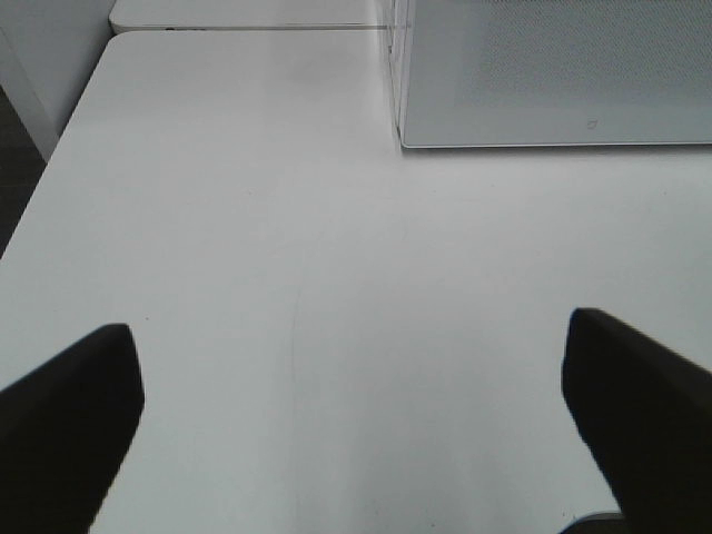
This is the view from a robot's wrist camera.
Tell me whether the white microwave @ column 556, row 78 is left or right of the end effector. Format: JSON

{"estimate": "right"}

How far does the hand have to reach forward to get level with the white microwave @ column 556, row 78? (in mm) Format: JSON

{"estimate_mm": 390}

